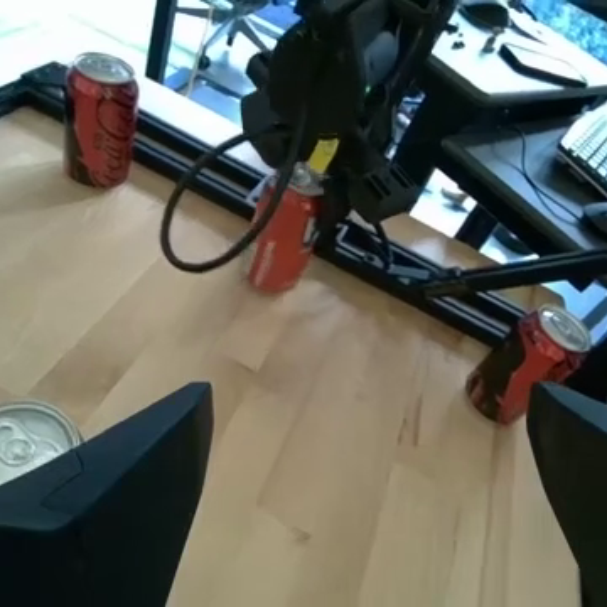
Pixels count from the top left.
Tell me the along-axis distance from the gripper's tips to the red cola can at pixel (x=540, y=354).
13.7 inches
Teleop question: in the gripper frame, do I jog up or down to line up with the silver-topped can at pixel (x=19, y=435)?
down
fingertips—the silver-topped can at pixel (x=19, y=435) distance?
8.6 inches
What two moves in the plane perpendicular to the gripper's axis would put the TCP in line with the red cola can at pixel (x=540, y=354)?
7.5 inches right and 5.9 inches down
